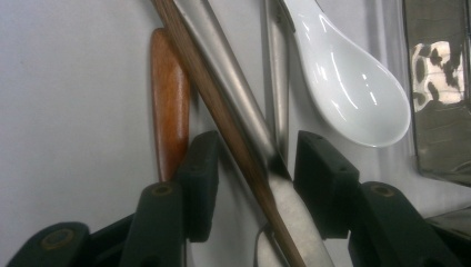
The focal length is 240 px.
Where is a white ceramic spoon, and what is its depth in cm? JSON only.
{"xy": [357, 91], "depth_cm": 11.6}
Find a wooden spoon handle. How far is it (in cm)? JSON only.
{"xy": [170, 82], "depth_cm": 9.8}
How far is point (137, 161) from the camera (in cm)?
10.4
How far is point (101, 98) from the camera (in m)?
0.100
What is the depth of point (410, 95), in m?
0.137
